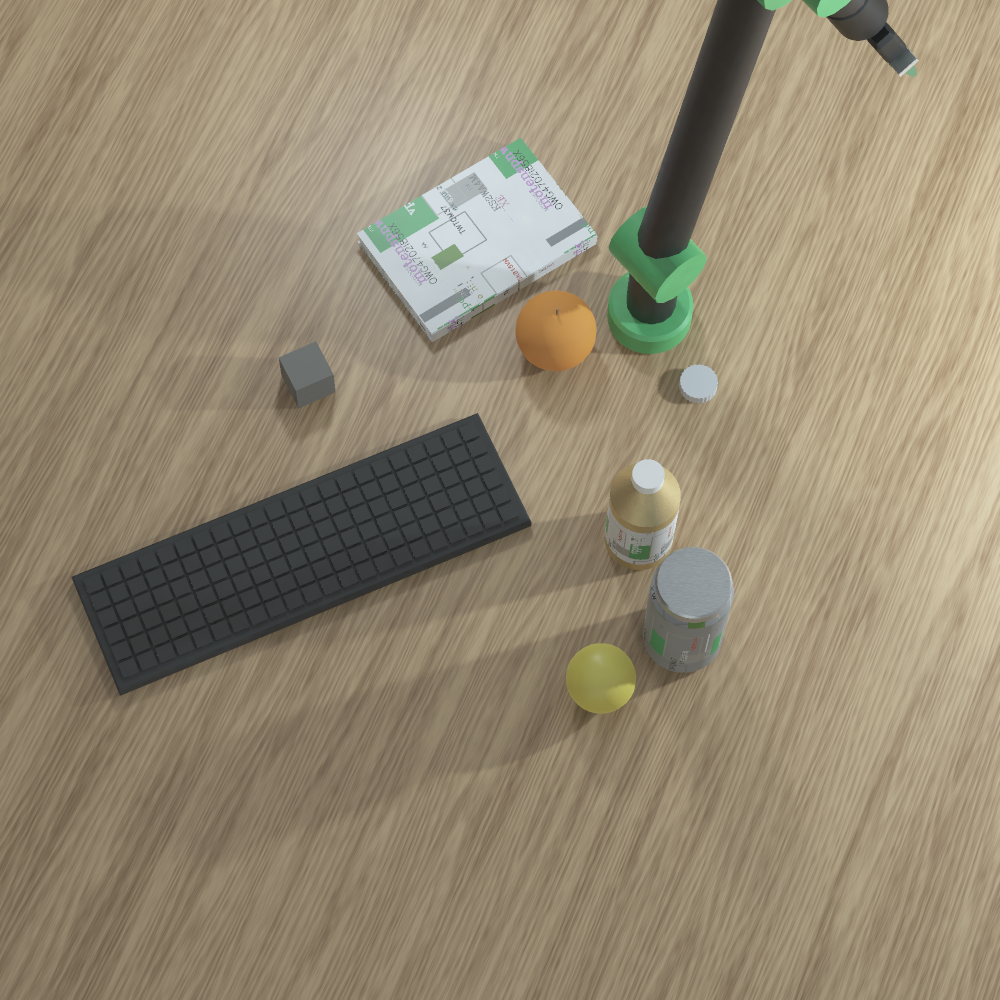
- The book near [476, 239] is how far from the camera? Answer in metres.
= 2.62
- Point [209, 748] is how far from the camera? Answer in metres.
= 2.42
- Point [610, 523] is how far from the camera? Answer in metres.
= 2.44
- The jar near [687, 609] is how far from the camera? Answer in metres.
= 2.32
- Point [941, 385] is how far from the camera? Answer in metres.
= 2.58
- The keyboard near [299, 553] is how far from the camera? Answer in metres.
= 2.48
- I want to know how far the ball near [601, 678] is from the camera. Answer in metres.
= 2.38
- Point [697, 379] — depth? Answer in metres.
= 2.56
